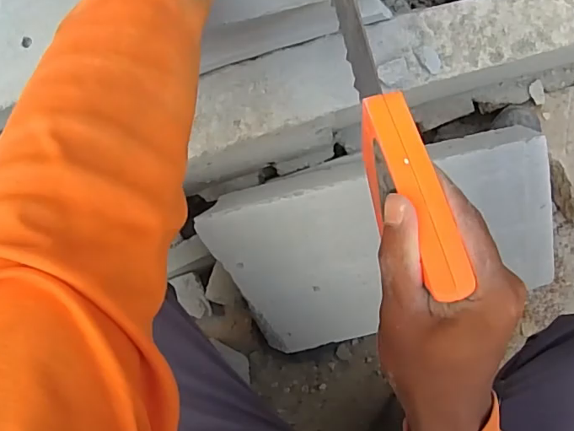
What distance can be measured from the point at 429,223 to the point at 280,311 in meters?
0.388

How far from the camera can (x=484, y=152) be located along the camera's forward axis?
0.556 m

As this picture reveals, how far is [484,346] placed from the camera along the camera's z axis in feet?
0.789

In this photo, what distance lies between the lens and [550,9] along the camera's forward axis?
1.484 feet

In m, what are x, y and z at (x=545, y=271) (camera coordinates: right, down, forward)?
(0.338, 0.072, 0.615)

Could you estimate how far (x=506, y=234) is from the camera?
0.584 m

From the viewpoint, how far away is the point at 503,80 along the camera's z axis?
0.637 metres

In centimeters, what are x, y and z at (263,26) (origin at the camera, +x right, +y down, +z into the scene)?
(-2.2, -17.4, 45.6)

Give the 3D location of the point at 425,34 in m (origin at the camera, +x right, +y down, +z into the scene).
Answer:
(0.132, -0.173, 0.462)

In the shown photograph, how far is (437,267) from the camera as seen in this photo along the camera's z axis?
0.789 feet

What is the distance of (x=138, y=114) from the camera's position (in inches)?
8.33

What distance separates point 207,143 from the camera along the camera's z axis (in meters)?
0.471

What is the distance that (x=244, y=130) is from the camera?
46.8cm
